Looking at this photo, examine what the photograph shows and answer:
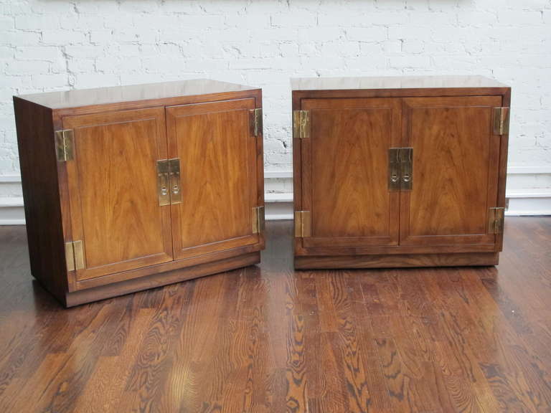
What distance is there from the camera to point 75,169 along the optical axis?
10.5 feet

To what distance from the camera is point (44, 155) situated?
127 inches

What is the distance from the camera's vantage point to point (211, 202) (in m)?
3.55

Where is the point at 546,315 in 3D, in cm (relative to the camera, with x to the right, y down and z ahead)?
(109, 44, 318)

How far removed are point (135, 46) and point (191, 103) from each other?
1.15m

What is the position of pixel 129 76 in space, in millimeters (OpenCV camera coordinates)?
(-814, -726, 4402)

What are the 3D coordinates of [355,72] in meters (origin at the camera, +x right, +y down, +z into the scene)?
(0.45, -0.76, 4.45)

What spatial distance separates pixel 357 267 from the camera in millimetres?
3715

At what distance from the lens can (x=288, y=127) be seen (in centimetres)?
455

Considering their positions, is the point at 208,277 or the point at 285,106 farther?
the point at 285,106

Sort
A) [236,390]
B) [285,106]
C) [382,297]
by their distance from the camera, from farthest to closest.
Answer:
1. [285,106]
2. [382,297]
3. [236,390]

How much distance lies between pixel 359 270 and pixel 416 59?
1388 millimetres

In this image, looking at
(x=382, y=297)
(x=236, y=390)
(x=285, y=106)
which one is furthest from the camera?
(x=285, y=106)

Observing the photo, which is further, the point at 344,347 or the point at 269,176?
the point at 269,176

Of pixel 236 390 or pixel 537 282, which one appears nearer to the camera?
pixel 236 390

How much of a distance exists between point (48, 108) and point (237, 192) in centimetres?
93

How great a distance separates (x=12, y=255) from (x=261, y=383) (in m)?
1.92

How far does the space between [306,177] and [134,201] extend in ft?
2.54

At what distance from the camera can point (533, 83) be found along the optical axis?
450 centimetres

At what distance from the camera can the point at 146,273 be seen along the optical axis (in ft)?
11.4

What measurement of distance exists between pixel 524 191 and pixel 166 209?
89.3 inches

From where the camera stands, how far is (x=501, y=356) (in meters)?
2.81

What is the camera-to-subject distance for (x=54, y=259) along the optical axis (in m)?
3.36
